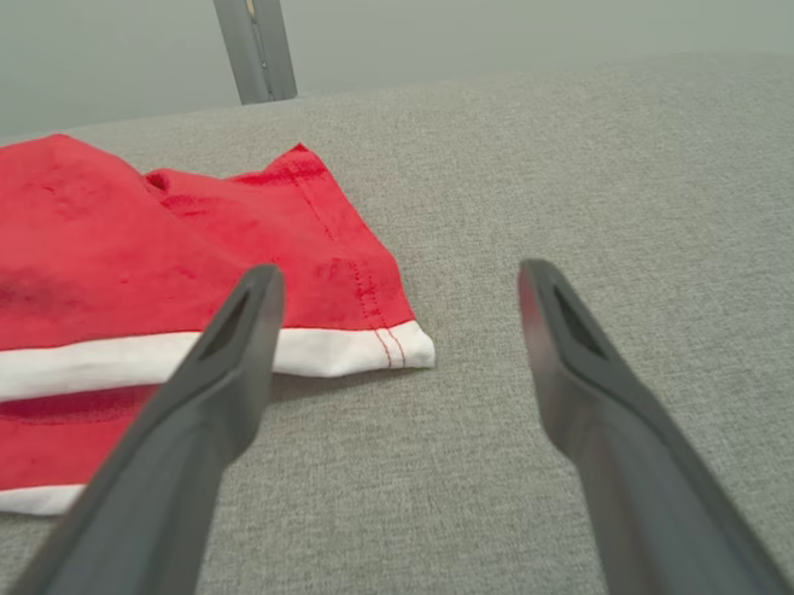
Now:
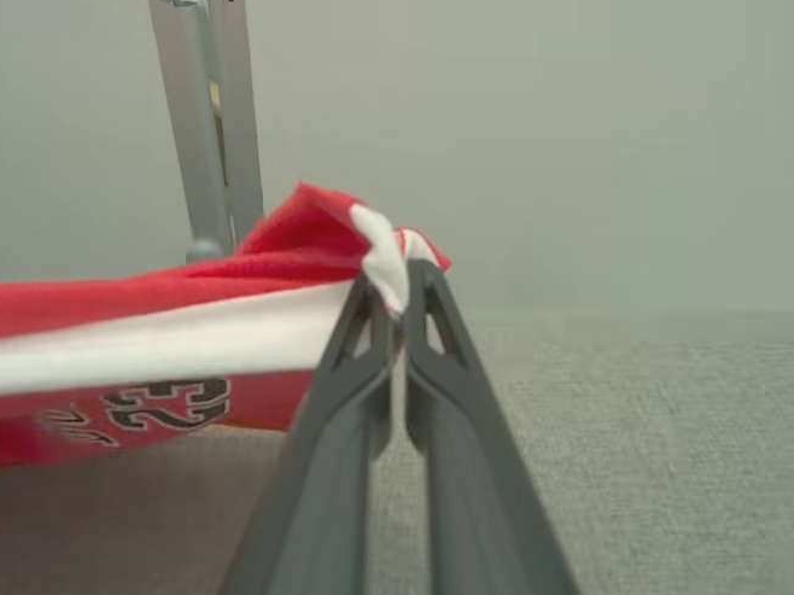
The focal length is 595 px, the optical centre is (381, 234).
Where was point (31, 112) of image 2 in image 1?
[107, 12]
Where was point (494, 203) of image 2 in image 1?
[474, 39]
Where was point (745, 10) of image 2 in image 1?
out of view
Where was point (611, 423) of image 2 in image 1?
[543, 90]
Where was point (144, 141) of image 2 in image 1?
[195, 25]
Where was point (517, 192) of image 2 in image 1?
[491, 28]
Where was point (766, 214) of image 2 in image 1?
[695, 20]
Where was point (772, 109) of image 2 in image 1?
out of view
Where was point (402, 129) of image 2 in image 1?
out of view
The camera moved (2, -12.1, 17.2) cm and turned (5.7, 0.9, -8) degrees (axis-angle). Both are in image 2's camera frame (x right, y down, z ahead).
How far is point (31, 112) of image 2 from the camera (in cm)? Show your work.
Same point in image 1: (107, 12)
Lens distortion: small
With the camera's turn undone = (107, 12) rotated by (-5.7, -0.9, 8) degrees = (134, 41)
Parallax in x = 134 − 31 = 103 px
Pixels from centre = 134 − 381 = -247 px
Depth = (focal length × move right − pixels from centre × move ahead) ÷ parallax = (595 × 2 − (-247) × 17.2) ÷ 103 = (1190 − (-4248.4)) ÷ 103 = 5438.4 ÷ 103 = 52.8 cm
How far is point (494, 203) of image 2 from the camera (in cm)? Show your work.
Same point in image 1: (474, 39)
Lens distortion: small
With the camera's turn undone = (474, 39) rotated by (-5.7, -0.9, 8) degrees = (484, 117)
Parallax in y = 117 − 203 = -86 px
Pixels from centre = 117 − 234 = -117 px
Depth = (focal length × move down − pixels from centre × move ahead) ÷ parallax = (595 × (-12.1) − (-117) × 17.2) ÷ (-86) = (-7199.5 − (-2012.4)) ÷ (-86) = -5187.1 ÷ (-86) = 60.3 cm
